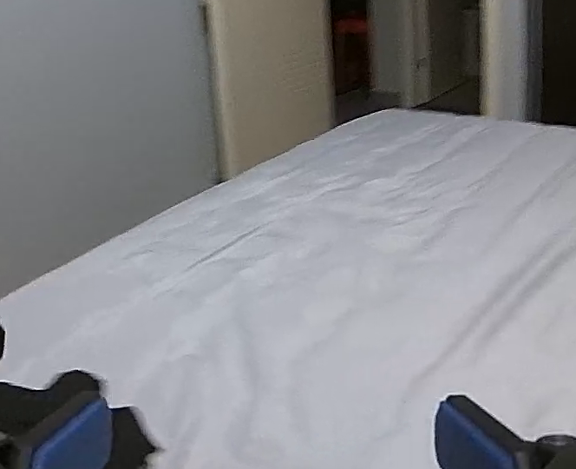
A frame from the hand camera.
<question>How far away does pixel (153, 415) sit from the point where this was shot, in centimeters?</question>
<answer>62.3 centimeters</answer>
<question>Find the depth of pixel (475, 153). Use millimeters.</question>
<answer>1347 millimeters</answer>
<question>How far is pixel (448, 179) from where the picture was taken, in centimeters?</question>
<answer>120.6 centimeters</answer>
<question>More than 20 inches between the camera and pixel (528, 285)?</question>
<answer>yes</answer>
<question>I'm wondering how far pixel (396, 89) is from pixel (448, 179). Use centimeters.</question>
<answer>277.9 centimeters</answer>
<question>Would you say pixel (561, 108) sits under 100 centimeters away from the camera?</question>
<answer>no</answer>
